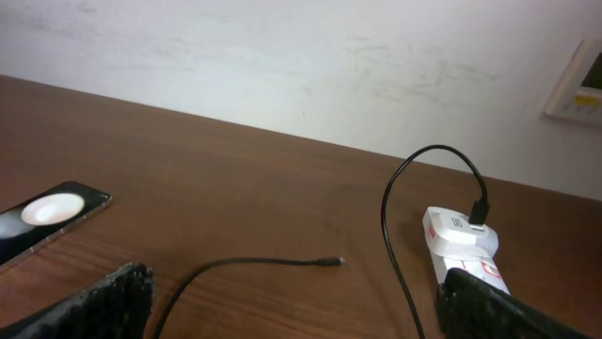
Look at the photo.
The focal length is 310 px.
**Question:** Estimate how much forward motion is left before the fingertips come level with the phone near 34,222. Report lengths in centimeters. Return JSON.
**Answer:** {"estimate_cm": 19.1}

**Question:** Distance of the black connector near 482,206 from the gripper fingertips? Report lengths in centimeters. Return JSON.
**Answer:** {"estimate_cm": 30.8}

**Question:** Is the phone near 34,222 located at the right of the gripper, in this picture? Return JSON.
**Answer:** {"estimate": false}

